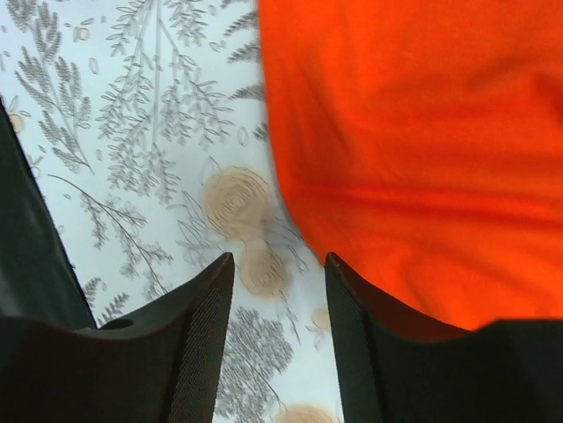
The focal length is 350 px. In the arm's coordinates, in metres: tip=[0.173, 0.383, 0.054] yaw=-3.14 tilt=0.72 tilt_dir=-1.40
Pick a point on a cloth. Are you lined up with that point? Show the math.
Cloth: at (415, 109)
Spot straight below the gripper: (289, 239)
Offset right in the image ≈ 0.059 m
Offset up in the image ≈ 0.066 m
Image right, in the arm's axes = (cos(yaw), sin(yaw)) = (cos(-3.14), sin(-3.14)) = (-1.000, -0.002)
Image up, in the arm's axes = (-sin(yaw), cos(yaw)) = (0.002, -1.000)
Move = offset right * image right + offset up * image up = 0.059 * (-1.000, -0.002) + 0.066 * (0.002, -1.000) = (-0.059, -0.066) m
Target = tip + move = (0.173, 0.383) + (-0.059, -0.066) = (0.114, 0.317) m
Length of the move = sqrt((-0.059)^2 + (-0.066)^2) = 0.089 m
Lined up (within 0.02 m)? 0.089 >= 0.02, so no
